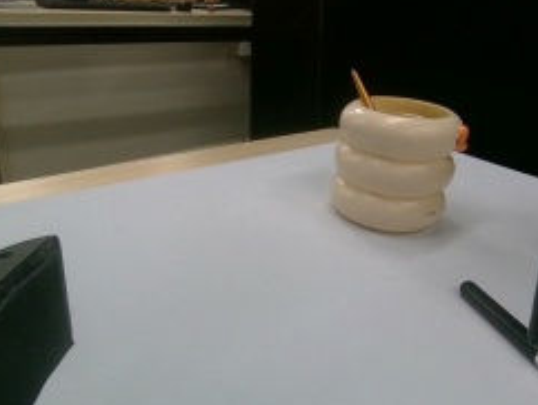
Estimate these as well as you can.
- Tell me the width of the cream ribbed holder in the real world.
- 96 mm
